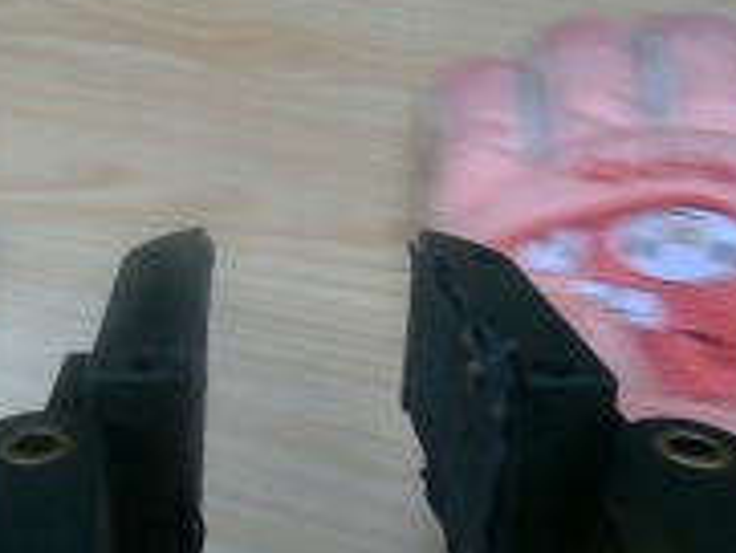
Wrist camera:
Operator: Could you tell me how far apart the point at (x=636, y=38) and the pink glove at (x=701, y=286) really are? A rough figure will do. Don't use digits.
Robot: eighty-six millimetres
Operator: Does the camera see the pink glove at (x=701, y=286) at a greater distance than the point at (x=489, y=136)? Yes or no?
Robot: no
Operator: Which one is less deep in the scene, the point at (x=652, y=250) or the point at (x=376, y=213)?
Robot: the point at (x=652, y=250)
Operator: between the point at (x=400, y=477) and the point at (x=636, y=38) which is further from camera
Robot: the point at (x=636, y=38)
